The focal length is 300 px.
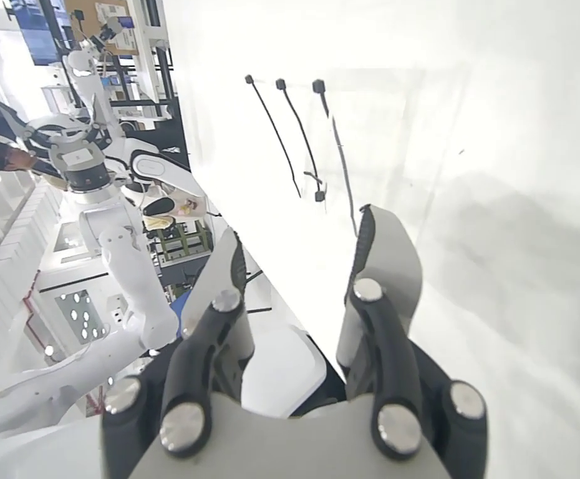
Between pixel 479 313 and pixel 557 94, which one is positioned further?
pixel 479 313

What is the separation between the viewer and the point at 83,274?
200.67 inches

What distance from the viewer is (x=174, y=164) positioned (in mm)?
1885

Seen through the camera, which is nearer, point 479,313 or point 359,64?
point 479,313

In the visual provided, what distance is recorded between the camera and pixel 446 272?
0.133 meters

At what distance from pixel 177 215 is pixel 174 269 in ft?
2.052

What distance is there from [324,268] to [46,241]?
6.345 m

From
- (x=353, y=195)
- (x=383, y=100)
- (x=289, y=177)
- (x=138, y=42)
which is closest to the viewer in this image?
(x=383, y=100)

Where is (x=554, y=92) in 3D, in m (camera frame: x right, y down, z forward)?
(0.082, -0.045, 0.083)

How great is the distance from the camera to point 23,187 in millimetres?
5089

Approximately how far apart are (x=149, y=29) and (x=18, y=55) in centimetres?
467.9

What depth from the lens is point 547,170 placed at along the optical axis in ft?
0.292

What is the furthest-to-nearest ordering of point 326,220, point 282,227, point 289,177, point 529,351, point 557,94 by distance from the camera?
point 282,227, point 289,177, point 326,220, point 529,351, point 557,94

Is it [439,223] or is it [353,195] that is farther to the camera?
[353,195]

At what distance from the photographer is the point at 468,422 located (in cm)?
6.0

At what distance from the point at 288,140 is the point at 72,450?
0.492 metres

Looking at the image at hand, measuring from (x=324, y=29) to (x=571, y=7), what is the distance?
0.123m

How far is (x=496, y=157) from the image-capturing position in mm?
102

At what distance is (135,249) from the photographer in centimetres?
59.4

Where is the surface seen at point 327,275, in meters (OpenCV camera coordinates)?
(0.034, 0.030, 0.236)

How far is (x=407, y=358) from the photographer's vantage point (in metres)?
0.069

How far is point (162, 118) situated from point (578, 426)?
3.051 m

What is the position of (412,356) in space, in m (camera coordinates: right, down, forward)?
(0.032, 0.030, 0.070)
